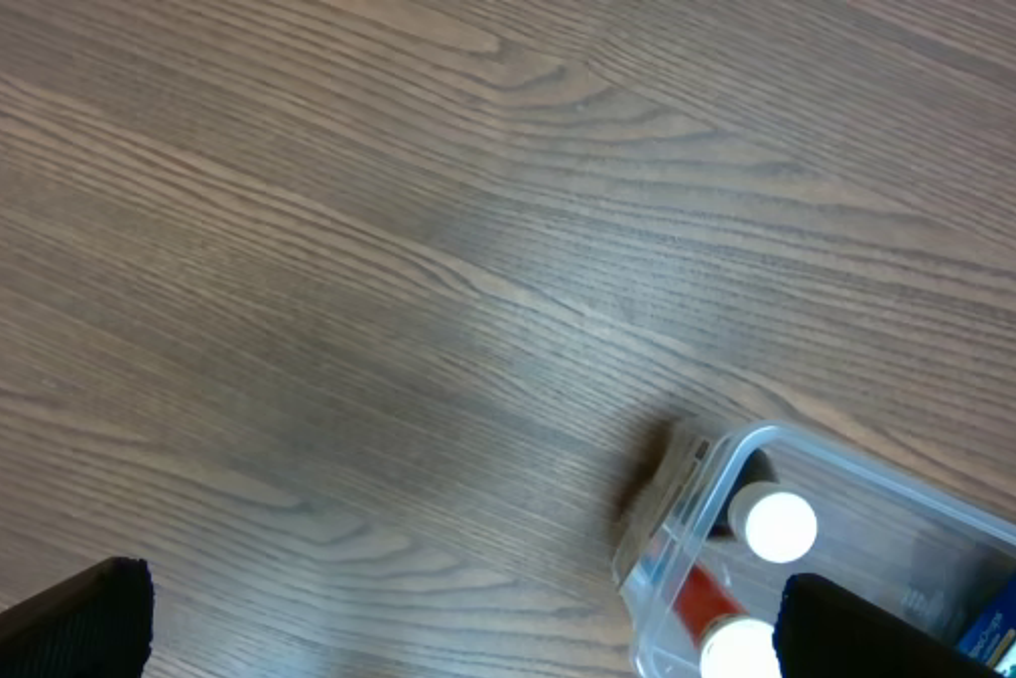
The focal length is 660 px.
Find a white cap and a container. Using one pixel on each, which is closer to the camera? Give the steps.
White cap: at (771, 513), depth ≈ 26.5 cm
Container: at (914, 547), depth ≈ 38.5 cm
Depths: 26.5 < 38.5
Closer: white cap
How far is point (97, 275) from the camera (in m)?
0.367
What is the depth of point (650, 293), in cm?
37.2
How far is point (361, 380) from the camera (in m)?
0.374
